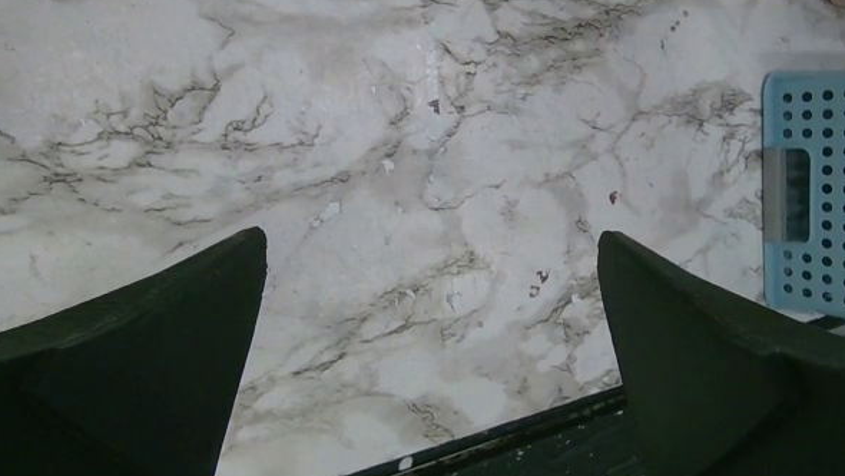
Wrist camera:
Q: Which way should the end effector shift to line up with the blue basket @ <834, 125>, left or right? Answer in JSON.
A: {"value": "right"}
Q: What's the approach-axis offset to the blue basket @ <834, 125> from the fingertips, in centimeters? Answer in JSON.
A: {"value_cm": 22.5}
